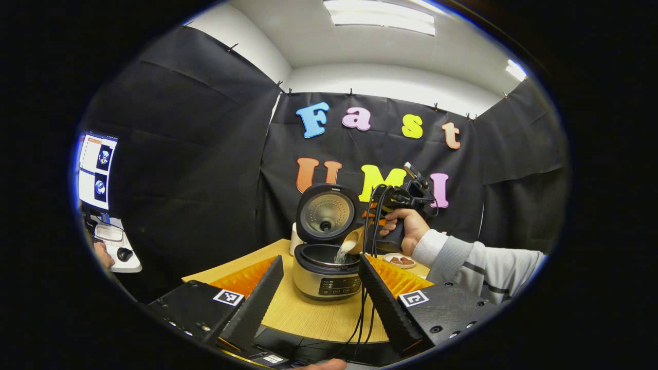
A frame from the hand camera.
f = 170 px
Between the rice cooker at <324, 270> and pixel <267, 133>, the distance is 44.8 inches.
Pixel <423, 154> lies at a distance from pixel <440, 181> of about 11.1 inches.
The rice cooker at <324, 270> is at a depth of 14.4 inches.
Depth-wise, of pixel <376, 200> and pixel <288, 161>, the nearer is pixel <376, 200>.
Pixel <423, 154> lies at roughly 44.2 inches from the camera.
